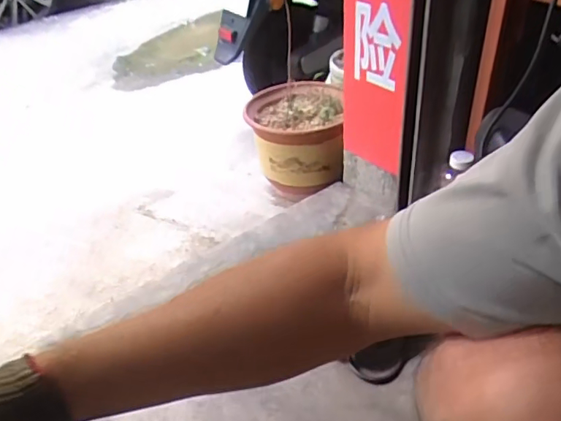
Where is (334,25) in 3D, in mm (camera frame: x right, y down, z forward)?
(230, -780, 2224)

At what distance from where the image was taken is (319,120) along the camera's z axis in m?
1.43

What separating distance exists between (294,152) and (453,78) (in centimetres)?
43.4

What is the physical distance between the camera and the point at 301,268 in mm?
369

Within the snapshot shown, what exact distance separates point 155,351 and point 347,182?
100.0 cm

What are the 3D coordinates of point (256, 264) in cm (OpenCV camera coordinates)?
(-1.6, 3.8, 36.5)

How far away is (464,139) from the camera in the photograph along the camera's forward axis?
1.07 m

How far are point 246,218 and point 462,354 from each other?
1.07 meters

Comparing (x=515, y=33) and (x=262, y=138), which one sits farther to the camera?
(x=262, y=138)

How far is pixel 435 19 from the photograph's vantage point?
967 mm

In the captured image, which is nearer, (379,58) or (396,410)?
(396,410)

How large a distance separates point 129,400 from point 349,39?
46.41 inches

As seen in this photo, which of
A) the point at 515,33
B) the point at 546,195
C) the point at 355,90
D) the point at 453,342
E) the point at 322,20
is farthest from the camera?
the point at 322,20

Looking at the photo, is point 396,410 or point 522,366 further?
point 396,410

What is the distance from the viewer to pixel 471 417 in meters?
0.30

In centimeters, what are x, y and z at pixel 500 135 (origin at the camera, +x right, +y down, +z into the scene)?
(35.8, -12.2, 85.5)

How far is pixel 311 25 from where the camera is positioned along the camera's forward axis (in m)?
2.17

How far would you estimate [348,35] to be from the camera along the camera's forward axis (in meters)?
1.35

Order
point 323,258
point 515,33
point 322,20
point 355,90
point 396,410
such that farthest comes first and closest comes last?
point 322,20
point 355,90
point 515,33
point 396,410
point 323,258

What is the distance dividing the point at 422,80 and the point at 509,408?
2.815ft

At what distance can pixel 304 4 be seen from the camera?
6.477ft

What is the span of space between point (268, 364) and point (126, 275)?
0.83 m

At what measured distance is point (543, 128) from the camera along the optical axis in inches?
10.99
